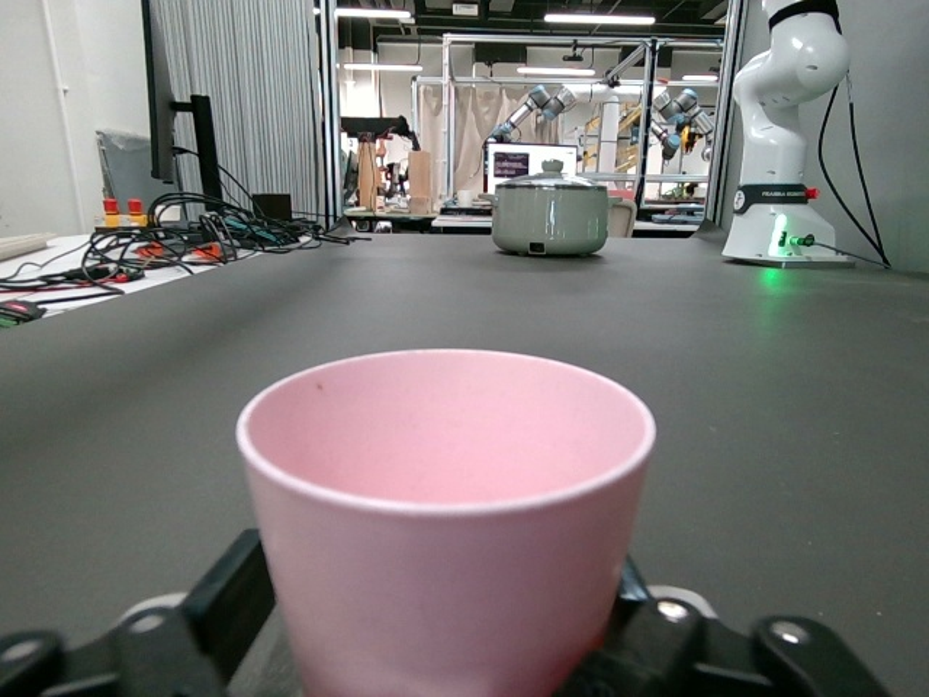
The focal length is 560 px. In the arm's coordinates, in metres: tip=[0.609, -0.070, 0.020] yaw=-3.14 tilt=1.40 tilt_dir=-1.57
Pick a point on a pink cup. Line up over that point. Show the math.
Pink cup: pixel (446, 494)
Going straight down, the gripper lands at: (433, 567)
Gap right in the picture ≈ 0.004 m
Gap up in the picture ≈ -0.005 m (as if seen from straight overhead; perspective puts the point's pixel above the landing spot)
Picture right, in the arm's axes = (cos(yaw), sin(yaw)) = (cos(-3.14), sin(-3.14)) = (-1.000, -0.002)
Picture up, in the arm's axes = (-sin(yaw), cos(yaw)) = (0.002, -1.000)
Move = gap right * picture right + gap up * picture up = 0.004 * (-1.000, -0.002) + (-0.005) * (0.002, -1.000) = (-0.004, 0.005) m
Goal = tip + move = (0.609, -0.070) + (-0.004, 0.005) = (0.605, -0.065) m
Distance to move = sqrt((-0.004)^2 + 0.005^2) = 0.006 m
Lined up to begin with (within 0.02 m)? 0.006 < 0.02, so yes
